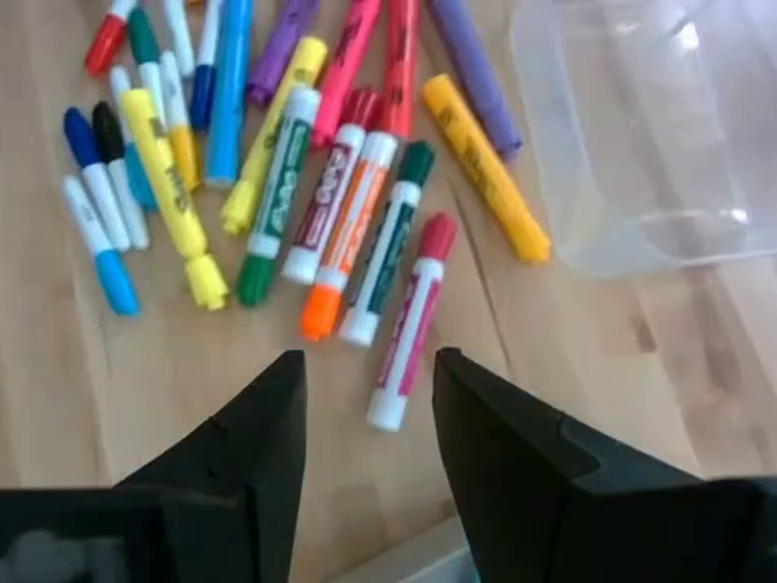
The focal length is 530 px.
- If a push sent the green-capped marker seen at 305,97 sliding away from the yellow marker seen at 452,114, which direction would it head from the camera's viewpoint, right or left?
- left
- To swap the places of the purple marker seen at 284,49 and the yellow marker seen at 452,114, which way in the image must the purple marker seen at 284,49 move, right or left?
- right
